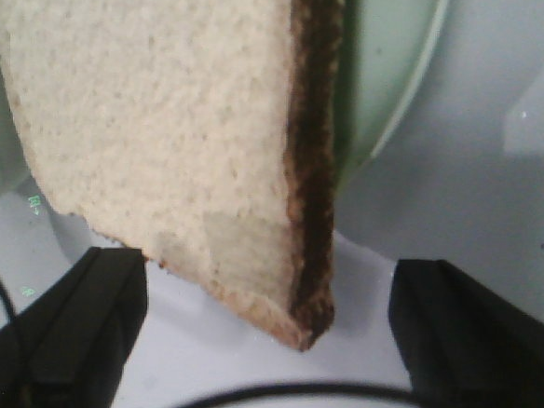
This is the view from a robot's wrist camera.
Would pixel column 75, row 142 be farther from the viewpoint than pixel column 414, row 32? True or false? True
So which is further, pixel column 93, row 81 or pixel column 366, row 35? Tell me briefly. Pixel column 93, row 81 is deeper.
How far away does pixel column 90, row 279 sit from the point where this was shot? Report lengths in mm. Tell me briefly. It's 93 millimetres away.
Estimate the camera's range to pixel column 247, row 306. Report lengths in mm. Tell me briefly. Looks like 125 millimetres.
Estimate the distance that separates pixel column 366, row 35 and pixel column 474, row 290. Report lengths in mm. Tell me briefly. Close to 63 millimetres.
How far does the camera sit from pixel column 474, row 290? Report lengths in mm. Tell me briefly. About 90 millimetres from the camera.
